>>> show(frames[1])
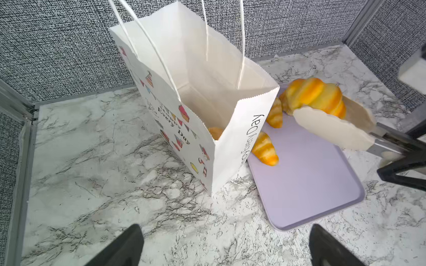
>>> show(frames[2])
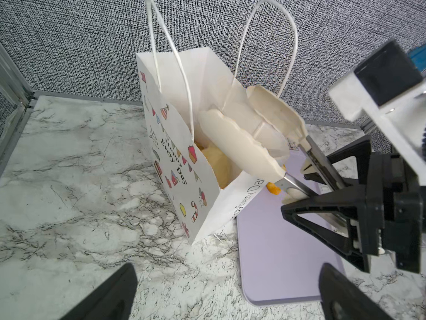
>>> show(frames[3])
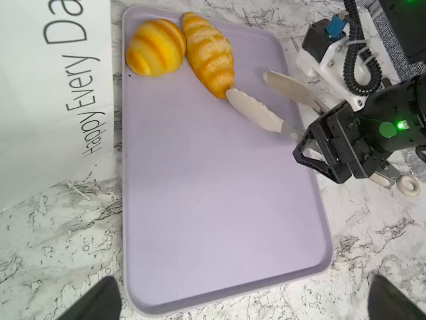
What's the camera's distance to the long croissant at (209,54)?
Maybe 36.7 cm.
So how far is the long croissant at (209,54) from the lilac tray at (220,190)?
Around 17.4 cm, point to point.
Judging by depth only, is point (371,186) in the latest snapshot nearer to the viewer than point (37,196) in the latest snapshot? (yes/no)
no
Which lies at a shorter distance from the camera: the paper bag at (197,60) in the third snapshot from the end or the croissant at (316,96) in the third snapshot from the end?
I'd say the croissant.
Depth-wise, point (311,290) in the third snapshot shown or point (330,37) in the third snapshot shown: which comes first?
Point (330,37) in the third snapshot shown is the nearer one.
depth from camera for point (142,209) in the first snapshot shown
It's 38.5 cm away.
